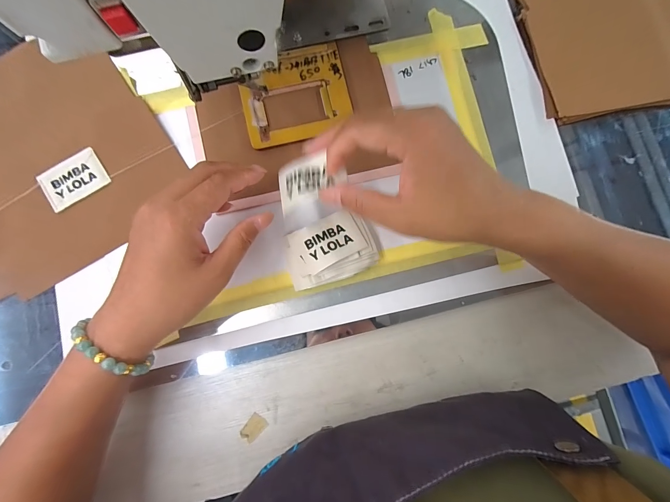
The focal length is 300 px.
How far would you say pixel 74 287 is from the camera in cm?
28.5

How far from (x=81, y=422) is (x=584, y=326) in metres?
0.433

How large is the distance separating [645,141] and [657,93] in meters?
0.054

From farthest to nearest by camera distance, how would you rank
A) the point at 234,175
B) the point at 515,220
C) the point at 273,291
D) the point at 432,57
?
the point at 432,57 > the point at 273,291 > the point at 234,175 > the point at 515,220

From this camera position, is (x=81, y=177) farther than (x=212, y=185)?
Yes

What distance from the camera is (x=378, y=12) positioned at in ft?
0.997

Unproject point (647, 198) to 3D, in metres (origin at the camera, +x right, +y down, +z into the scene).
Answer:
(0.314, -0.053, 0.305)

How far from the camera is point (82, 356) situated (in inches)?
7.61

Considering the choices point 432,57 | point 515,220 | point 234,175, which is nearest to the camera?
point 515,220

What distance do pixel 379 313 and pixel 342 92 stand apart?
22.4cm

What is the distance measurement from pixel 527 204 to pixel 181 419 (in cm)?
34.7

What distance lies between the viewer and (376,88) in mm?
310

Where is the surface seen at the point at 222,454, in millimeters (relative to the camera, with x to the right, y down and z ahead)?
(-107, 193, 289)

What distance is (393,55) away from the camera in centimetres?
31.9

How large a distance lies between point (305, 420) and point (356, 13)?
0.406m

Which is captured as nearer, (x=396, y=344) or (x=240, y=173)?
(x=240, y=173)

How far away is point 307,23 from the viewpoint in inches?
11.78

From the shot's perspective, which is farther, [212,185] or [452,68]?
[452,68]

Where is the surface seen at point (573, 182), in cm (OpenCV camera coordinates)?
(24.0, -6.9, 30.6)

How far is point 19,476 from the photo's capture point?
19.2 centimetres

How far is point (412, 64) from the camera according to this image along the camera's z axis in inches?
12.54

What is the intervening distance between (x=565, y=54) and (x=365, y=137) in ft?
1.048

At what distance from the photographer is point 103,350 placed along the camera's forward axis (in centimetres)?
19.5
